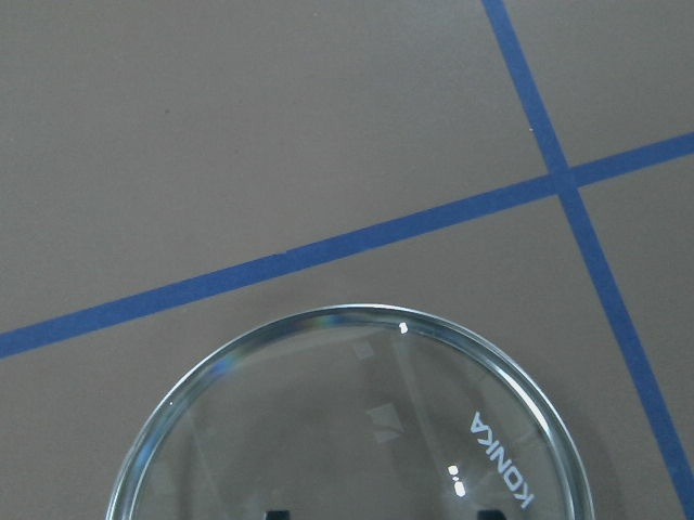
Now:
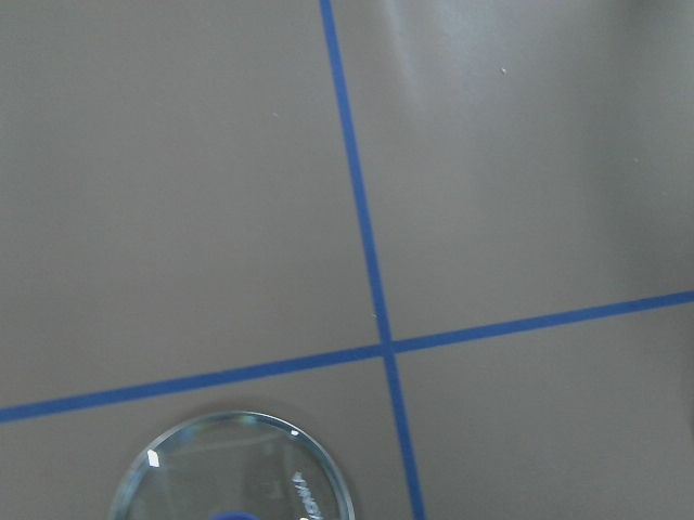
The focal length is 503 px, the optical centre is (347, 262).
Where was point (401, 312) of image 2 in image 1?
[574, 119]
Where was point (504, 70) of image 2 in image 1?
out of view
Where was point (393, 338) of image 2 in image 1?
[568, 163]
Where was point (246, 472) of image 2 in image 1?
[357, 415]
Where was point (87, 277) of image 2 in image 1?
[44, 124]
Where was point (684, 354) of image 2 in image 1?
out of view
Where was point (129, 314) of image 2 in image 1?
[120, 174]
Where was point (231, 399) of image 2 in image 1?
[311, 293]
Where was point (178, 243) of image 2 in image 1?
[185, 52]
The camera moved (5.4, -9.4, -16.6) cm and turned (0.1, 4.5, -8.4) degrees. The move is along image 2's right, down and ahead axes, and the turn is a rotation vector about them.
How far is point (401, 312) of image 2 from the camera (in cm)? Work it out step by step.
In image 1: (574, 119)
Lens distortion: small
Corrected for the turn = (574, 119) rotated by (-0.1, -4.5, 8.4) degrees = (546, 155)
Shift in y = 155 - 312 = -157 px
Pixels from centre = 155 - 262 = -107 px
Depth = (focal length × move down - pixels from centre × move ahead) / shift = (503 × (-9.4) - (-107) × (-16.6)) / (-157) = (-4728.2 - 1776.2) / (-157) = -6504.4 / (-157) = 41.4 cm
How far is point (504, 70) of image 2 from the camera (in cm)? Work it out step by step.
In image 1: out of view, so can't triangulate
Depth by eye ≈ 46.5 cm
